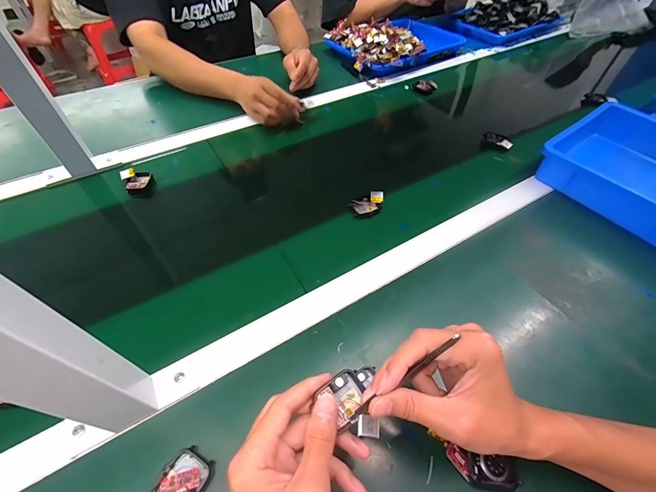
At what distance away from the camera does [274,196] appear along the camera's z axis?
1.24 metres

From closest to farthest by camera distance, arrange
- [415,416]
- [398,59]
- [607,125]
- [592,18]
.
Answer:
[415,416], [607,125], [398,59], [592,18]

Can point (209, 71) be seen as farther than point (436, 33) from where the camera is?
No

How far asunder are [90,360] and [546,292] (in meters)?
0.49

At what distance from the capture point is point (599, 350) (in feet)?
1.17

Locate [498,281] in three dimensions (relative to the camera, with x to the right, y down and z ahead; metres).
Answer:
(0.223, 0.046, 0.409)

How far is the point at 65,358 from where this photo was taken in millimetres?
201

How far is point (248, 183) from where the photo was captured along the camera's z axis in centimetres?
121.1

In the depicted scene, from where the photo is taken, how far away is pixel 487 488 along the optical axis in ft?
0.91

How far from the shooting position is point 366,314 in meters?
0.38

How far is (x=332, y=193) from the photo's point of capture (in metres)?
1.30

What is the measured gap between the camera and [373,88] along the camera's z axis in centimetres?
73.9

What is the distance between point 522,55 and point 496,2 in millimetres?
198

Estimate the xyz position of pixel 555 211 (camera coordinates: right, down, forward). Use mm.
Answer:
(370, -57, 506)

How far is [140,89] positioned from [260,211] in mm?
589

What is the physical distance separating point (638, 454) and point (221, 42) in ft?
3.63

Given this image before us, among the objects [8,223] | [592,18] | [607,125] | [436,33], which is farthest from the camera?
[592,18]

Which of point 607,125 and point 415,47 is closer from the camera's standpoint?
point 607,125

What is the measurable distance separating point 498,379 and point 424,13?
142.5 centimetres

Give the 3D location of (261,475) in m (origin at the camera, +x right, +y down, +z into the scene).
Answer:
(-0.044, 0.152, 0.206)

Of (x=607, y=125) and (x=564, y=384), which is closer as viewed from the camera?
(x=564, y=384)

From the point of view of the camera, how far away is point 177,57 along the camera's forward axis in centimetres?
65.6

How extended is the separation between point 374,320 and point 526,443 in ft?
0.58
